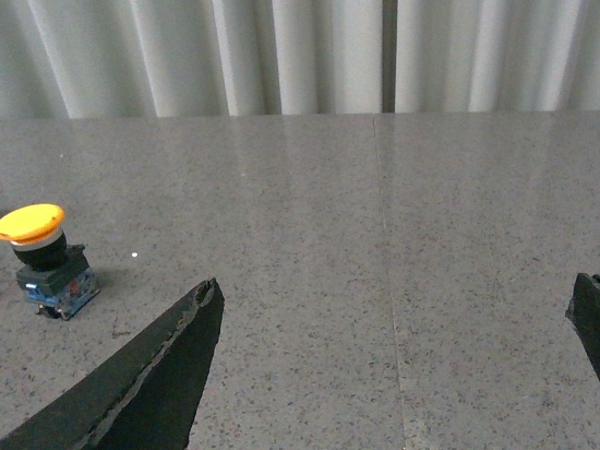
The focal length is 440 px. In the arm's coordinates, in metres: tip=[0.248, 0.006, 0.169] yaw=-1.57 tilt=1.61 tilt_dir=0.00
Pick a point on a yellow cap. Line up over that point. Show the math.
Yellow cap: at (27, 225)
Where the gripper would land: below the image
Gap right in the image: about -0.215 m
Gap up in the image: about 0.154 m
Image right, in the arm's axes = (cos(yaw), sin(yaw)) = (cos(-1.57), sin(-1.57)) = (0.001, -1.000)
Image up, in the arm's axes = (-sin(yaw), cos(yaw)) = (1.000, 0.001)
Move = gap right * image right + gap up * image up = -0.215 * (0.001, -1.000) + 0.154 * (1.000, 0.001) = (0.154, 0.215) m
New position = tip + move = (0.248, 0.006) + (0.154, 0.215) = (0.402, 0.221) m
Length of the move = sqrt(0.154^2 + 0.215^2) = 0.264 m
Lined up before the move (within 0.02 m)? 0.264 >= 0.02, so no
